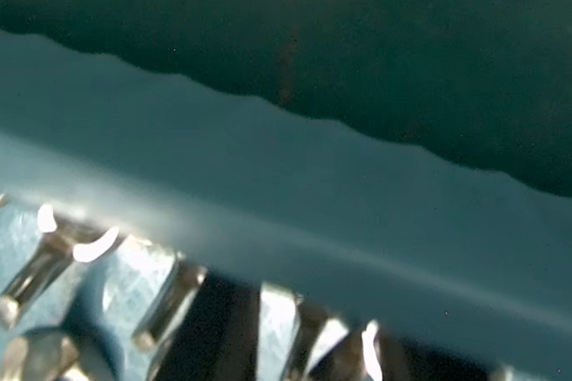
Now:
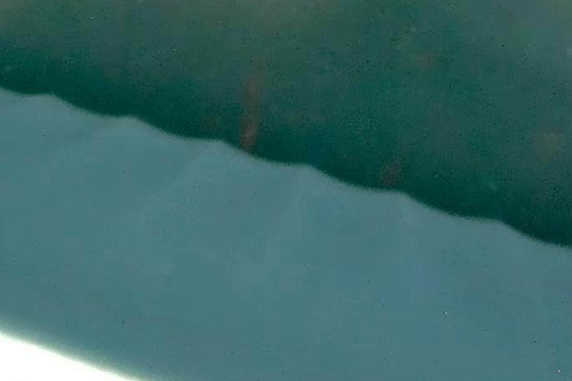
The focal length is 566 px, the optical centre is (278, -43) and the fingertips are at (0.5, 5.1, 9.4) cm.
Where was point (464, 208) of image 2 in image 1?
[473, 162]
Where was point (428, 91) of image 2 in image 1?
[442, 61]
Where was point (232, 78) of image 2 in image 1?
[267, 45]
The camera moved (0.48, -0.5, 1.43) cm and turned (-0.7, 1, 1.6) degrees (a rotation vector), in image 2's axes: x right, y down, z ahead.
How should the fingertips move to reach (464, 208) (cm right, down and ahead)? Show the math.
In image 1: (473, 162)
Lens distortion: small
With the camera's turn undone = (473, 162) rotated by (0.7, -1, -1.6) degrees = (467, 148)
Disparity in y = 148 - 208 = -60 px
Pixels from centre = 148 - (-43) = 191 px
Depth = (focal length × move down - pixels from centre × move ahead) / disparity = (566 × (-0.5) - 191 × 1.43) / (-60) = (-283 - 273.13) / (-60) = -556.13 / (-60) = 9.3 cm
Right of the camera ≈ 3.1 cm
Down from the camera ≈ 3.8 cm
From the fingertips = (right, down, depth) - fingertips = (3.1, 3.8, 9.3) - (0.5, 5.1, 9.4) = (2.6, -1.3, -0.1) cm
Is that point where the fingertips would close? maybe
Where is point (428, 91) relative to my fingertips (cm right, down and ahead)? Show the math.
In image 1: (442, 61)
Lens distortion: small
With the camera's turn undone = (442, 61) rotated by (0.7, -1, -1.6) degrees = (434, 49)
Disparity in y = 49 - 91 = -42 px
Pixels from centre = 49 - (-43) = 92 px
Depth = (focal length × move down - pixels from centre × move ahead) / disparity = (566 × (-0.5) - 92 × 1.43) / (-42) = (-283 - 131.56) / (-42) = -414.56 / (-42) = 9.9 cm
Right of the camera = (x - centre x) × depth / focal length = (428 - 278) × 9.9 / 566 = 2.6 cm
Down from the camera = (y - centre y) × depth / focal length = (91 - (-43)) × 9.9 / 566 = 2.3 cm
From the fingertips = (right, down, depth) - fingertips = (2.6, 2.3, 9.9) - (0.5, 5.1, 9.4) = (2.1, -2.8, 0.5) cm
Is that point where the fingertips would close? no
